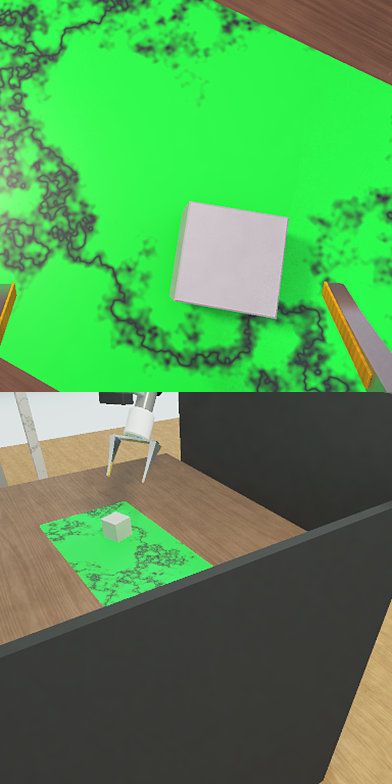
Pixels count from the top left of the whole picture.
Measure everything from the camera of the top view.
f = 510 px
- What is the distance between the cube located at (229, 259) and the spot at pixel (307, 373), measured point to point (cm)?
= 10.2
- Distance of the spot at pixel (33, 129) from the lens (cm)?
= 32.6
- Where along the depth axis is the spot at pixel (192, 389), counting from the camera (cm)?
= 31.3
